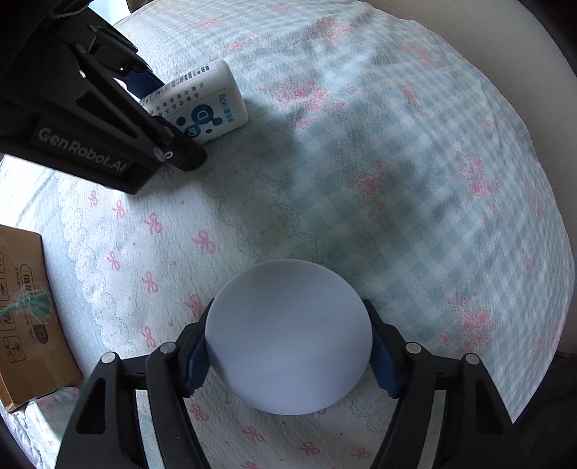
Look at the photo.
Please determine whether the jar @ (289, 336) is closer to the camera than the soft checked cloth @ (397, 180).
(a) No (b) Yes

b

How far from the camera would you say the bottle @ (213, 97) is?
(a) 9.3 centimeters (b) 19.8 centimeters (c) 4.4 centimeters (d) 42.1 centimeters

a

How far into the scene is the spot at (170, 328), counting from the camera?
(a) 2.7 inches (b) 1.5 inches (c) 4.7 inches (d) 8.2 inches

c

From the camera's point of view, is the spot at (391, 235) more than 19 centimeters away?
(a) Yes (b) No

b

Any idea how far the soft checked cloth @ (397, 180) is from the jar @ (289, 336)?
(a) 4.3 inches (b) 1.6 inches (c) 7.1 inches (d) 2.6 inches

a

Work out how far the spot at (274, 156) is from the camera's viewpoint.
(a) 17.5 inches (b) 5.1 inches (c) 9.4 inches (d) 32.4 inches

b

